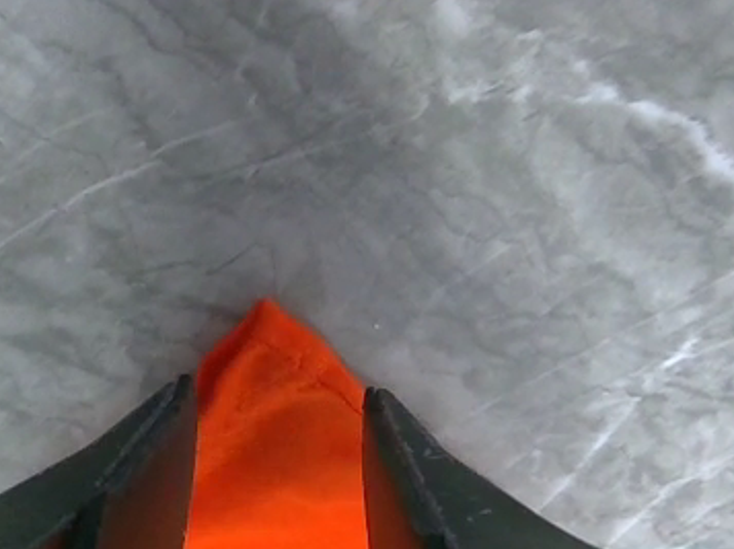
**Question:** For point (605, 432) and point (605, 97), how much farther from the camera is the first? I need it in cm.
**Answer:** 4.6cm

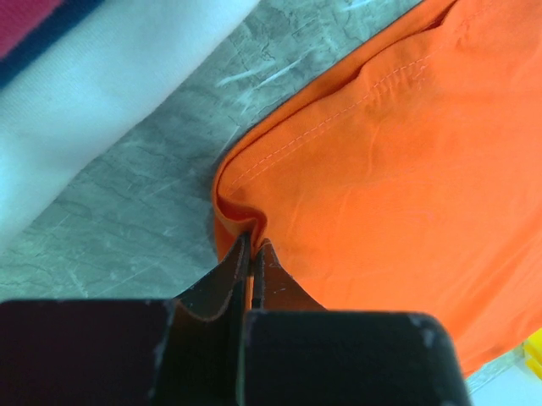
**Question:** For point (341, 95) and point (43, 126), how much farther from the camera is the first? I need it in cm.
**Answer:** 7.3cm

